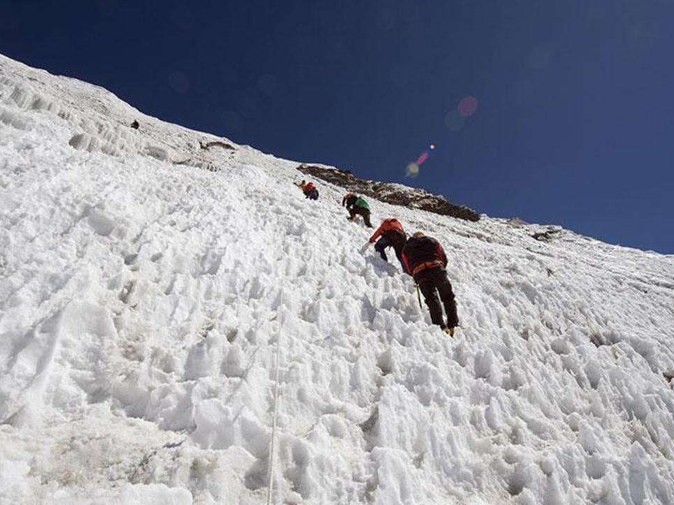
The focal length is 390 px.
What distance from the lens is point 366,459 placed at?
3.87 m

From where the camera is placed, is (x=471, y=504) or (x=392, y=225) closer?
(x=471, y=504)

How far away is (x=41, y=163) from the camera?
7.16m

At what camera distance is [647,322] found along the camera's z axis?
1019 centimetres

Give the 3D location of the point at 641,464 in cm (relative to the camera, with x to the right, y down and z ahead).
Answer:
(380, 266, 512)

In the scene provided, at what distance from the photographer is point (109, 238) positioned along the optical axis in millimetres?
5955

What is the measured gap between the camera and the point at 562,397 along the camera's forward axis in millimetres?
6203

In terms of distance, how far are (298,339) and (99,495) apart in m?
2.91

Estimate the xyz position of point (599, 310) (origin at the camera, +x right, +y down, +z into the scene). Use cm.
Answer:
(624, 138, 971)

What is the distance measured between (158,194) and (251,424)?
6.46 metres

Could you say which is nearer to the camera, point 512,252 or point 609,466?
point 609,466

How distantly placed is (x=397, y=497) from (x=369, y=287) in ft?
14.2

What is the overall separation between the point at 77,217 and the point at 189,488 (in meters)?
4.91

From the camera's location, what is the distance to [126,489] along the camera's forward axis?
280 cm

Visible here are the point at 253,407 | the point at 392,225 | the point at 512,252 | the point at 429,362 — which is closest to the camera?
the point at 253,407

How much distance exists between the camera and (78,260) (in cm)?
510

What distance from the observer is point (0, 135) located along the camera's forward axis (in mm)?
7585

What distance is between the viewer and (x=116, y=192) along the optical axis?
7370 mm

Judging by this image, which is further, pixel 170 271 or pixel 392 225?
pixel 392 225

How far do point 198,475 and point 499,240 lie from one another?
17701 mm

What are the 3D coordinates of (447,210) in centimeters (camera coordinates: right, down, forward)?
(805, -309, 2915)

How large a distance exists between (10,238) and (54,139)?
17.3ft

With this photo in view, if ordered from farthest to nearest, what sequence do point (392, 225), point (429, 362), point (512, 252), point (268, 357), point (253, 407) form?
point (512, 252)
point (392, 225)
point (429, 362)
point (268, 357)
point (253, 407)
